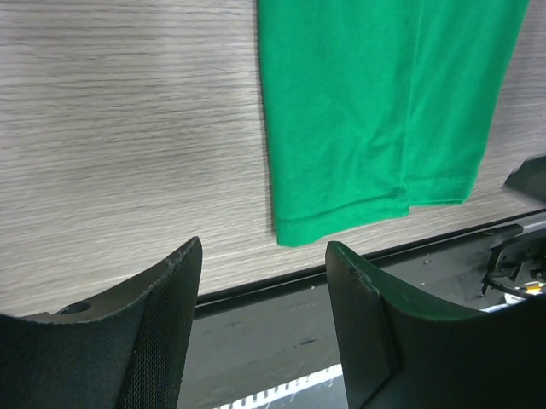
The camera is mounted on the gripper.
- camera to the spot at pixel (x=107, y=210) distance pls
Give it in m.
- 0.185 m
- Depth estimate for the spot at pixel (x=360, y=31), please. Give it in m.
- 0.194 m
- how far away is the spot at pixel (x=55, y=149) from the camera in this shot
Give it in m.
- 0.164 m
- Checking: how far is the spot at pixel (x=360, y=31) from the spot at pixel (x=333, y=57) (m)?
- 0.022 m
- I need to know: is the spot at pixel (x=436, y=37) over 0.1 m from the camera? (yes/no)
- Yes
